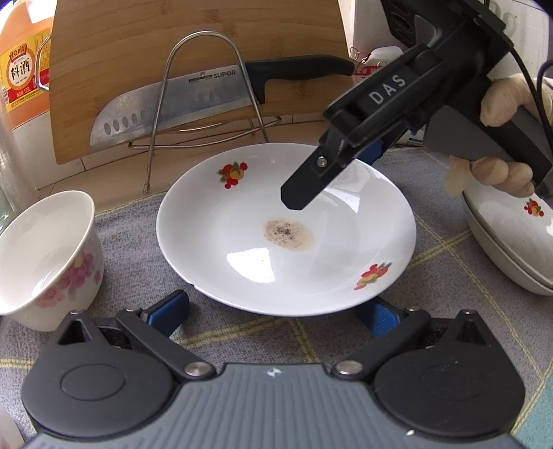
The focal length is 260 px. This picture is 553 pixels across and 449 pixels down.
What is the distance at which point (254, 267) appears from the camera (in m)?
0.164

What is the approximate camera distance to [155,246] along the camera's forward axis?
18.3cm

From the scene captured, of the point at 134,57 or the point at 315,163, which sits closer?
the point at 315,163

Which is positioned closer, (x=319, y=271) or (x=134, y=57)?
(x=319, y=271)

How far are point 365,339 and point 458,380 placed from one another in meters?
0.089

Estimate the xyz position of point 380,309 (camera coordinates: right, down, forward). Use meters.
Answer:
(0.048, 0.035, 0.104)

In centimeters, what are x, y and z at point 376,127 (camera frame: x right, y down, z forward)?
(4.2, -4.2, 9.3)

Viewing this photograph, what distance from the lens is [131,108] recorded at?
7.81 inches

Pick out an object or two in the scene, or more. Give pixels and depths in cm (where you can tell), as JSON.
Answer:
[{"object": "knife", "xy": [166, 111], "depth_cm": 21.3}, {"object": "white plate", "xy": [242, 221], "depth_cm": 19.7}, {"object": "wire rack", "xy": [204, 104]}, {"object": "cutting board", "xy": [138, 52], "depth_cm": 18.4}, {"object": "grey checked cloth", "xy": [138, 242], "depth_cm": 18.6}, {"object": "pink-flowered bowl", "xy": [45, 256]}]

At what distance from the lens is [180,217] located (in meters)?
0.176

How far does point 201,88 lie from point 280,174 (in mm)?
116

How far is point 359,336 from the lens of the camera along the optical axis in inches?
5.14

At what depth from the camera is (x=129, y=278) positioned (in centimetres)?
16.0

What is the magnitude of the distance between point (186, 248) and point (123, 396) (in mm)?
119

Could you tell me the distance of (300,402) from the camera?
0.159ft

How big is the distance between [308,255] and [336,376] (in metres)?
0.117

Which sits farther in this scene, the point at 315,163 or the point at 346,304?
the point at 315,163

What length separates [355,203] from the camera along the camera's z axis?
0.205m
